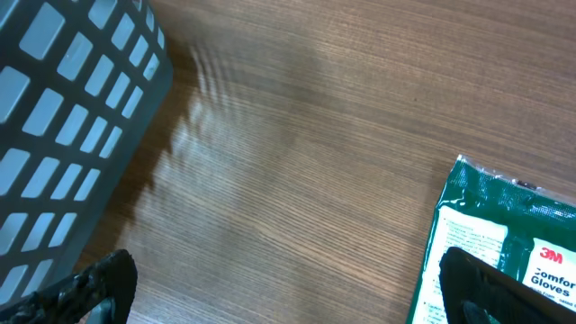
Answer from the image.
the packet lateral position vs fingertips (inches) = right: 7
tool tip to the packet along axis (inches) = 5
